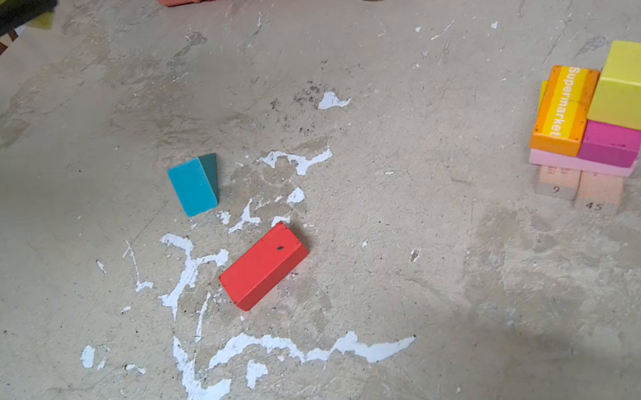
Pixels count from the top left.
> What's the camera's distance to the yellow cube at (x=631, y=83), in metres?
Approx. 0.173 m.
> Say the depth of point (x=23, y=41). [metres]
Approx. 0.640 m.
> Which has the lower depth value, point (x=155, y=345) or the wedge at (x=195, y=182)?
Point (x=155, y=345).
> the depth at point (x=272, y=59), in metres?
Approx. 0.416 m.
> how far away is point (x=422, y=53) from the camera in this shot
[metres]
Approx. 0.346 m.
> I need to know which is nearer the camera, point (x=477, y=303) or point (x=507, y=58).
Point (x=477, y=303).
